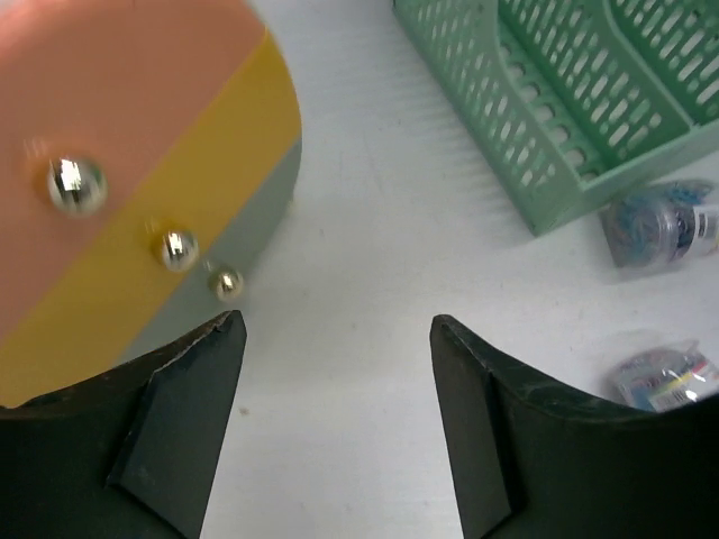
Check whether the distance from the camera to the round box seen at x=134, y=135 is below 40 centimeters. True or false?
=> true
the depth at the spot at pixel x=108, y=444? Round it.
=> approx. 7 centimeters
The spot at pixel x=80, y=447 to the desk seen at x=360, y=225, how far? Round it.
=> approx. 31 centimeters
